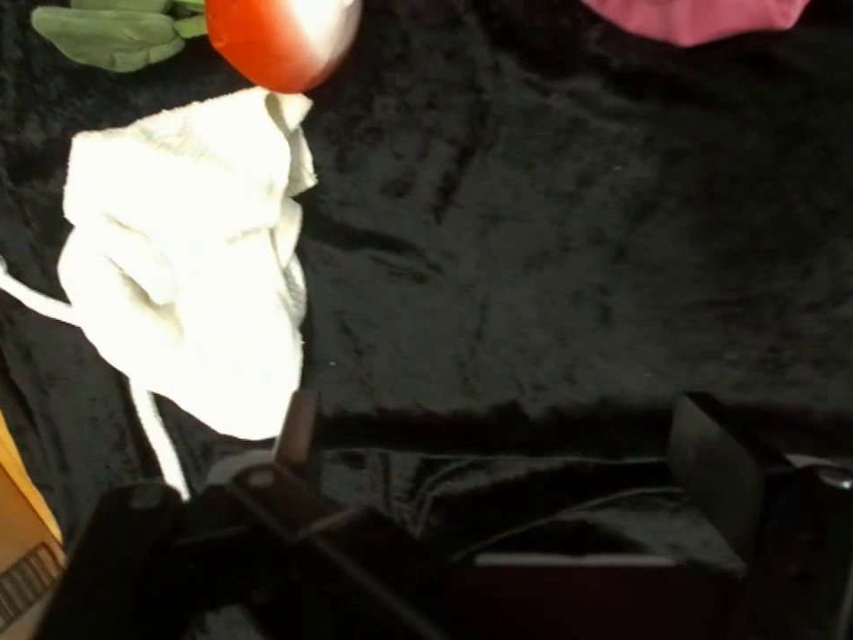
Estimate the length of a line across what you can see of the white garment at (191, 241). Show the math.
Actual size ≈ 18.8 cm
Edge pixels: (88, 131), (303, 361)
Size in the image = √((303 - 88)² + (361 - 131)²) = 315 px
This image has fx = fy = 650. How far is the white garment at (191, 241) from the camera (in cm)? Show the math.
Distance from the camera = focal length · actual size / size in the image = 650 · 18.8 / 315 = 38.8 cm
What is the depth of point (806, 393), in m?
0.34
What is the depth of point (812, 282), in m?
0.32
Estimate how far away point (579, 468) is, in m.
0.39
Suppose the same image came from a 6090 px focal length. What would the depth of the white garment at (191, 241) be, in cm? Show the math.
Distance from the camera = focal length · actual size / size in the image = 6090 · 18.8 / 315 = 363.5 cm
